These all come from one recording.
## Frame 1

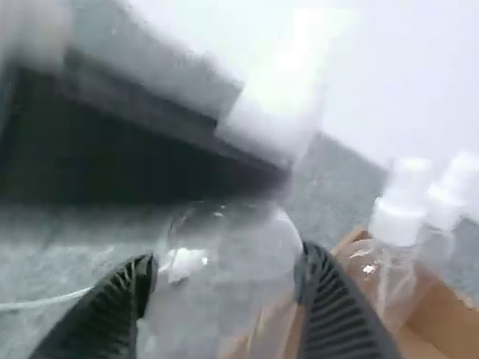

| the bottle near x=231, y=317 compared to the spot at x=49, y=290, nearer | the bottle near x=231, y=317 |
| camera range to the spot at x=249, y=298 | 13 cm |
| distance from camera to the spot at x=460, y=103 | 41 cm |
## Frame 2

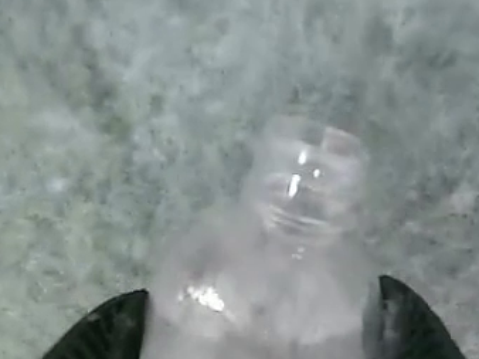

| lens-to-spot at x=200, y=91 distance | 13 cm |
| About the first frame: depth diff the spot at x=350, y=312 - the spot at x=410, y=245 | -12 cm |
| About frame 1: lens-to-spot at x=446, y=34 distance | 39 cm |
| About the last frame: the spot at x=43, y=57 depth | 13 cm |
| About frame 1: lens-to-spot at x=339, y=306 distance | 10 cm |
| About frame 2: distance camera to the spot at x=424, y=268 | 14 cm |
